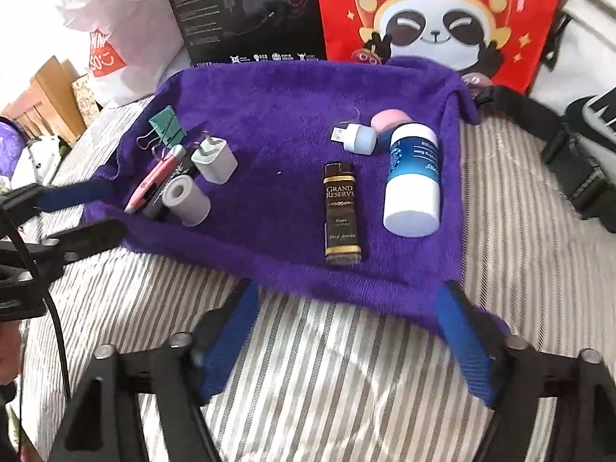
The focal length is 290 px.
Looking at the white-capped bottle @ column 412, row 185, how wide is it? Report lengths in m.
I'd estimate 0.033 m.
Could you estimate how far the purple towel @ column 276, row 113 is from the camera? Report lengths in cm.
Roughly 26.8 cm from the viewpoint.
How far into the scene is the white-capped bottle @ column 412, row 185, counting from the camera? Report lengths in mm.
170 mm.
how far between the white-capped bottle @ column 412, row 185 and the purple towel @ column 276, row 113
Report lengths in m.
Somewhere around 0.168 m.
